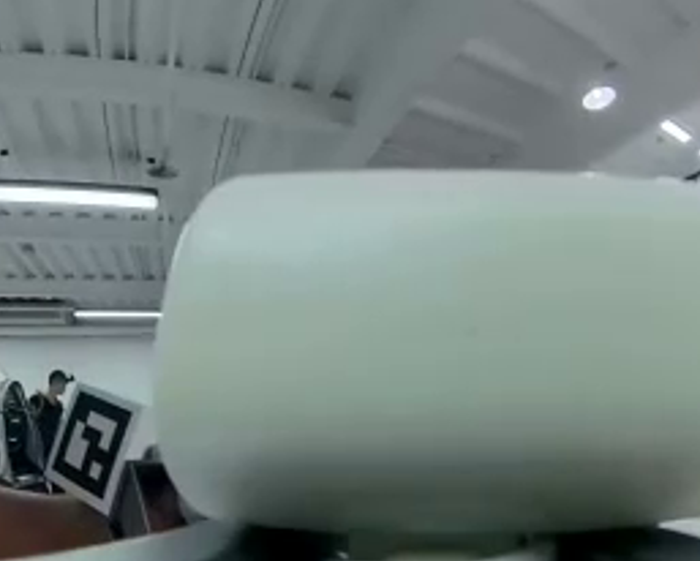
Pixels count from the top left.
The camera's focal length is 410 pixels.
- what's the real distance the point at (265, 142) to the point seen at (491, 341)
(in mm) Digits only.
= 2926
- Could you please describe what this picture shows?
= A large, smooth, pale rounded object fills much of the view, with a white beamed ceiling with lights above it and a person and a black-and-white square marker at the lower left.
- I want to know how far the point seen at (491, 341) is from the camera. (in mm) Digits only.
= 54
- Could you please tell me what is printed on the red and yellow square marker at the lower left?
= The marker is actually black and white, with a blocky pattern.
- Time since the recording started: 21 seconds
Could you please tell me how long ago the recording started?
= 21 seconds ago.
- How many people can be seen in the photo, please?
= There is one person visible.
- Relative to the camera, is the point at (644, 72) nearer than the point at (581, 191)? (yes/no)
= No
- Could you figure out which of the point at (453, 230) and the point at (265, 142) is farther away?
= point at (265, 142)
